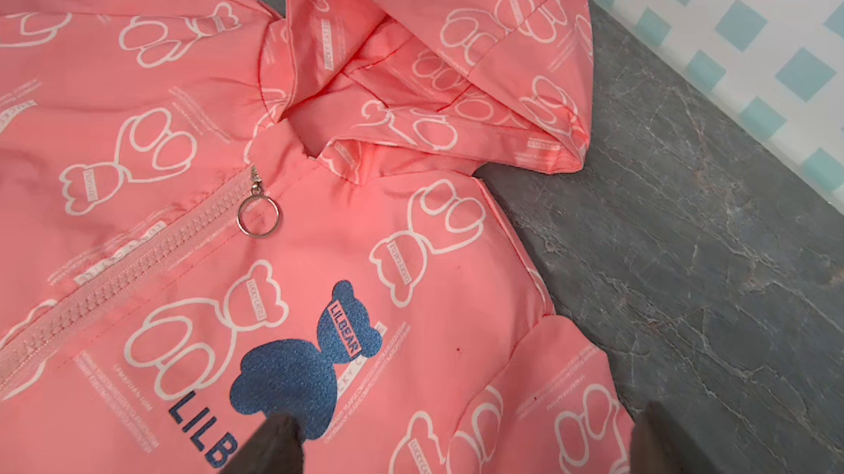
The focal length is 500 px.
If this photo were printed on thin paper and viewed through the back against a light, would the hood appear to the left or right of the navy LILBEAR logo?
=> Left.
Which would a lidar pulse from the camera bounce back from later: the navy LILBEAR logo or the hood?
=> The hood.
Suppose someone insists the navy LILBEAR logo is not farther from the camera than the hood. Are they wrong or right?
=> Right.
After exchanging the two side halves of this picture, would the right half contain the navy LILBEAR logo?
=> Yes.
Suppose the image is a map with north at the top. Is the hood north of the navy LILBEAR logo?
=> Yes.
